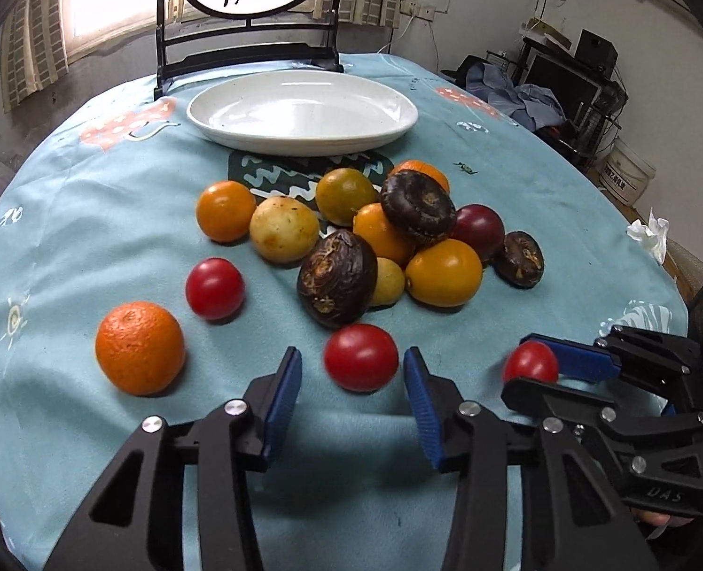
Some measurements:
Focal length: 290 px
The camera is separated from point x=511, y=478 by 97 millimetres.
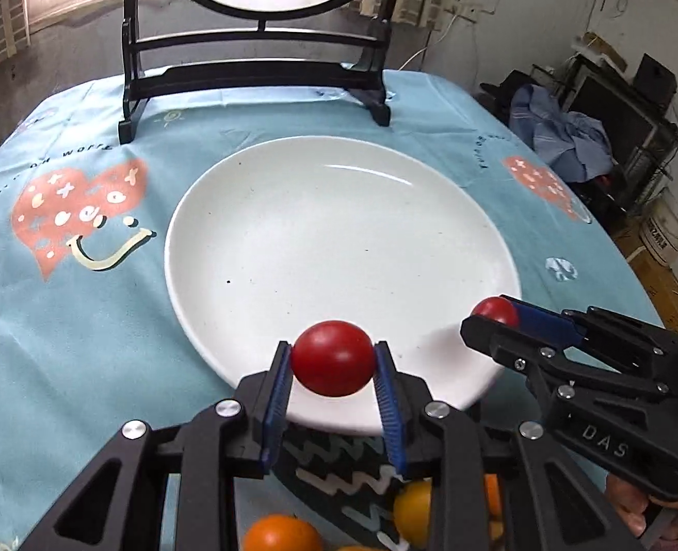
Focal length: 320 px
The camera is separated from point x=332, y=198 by 272 millimetres.
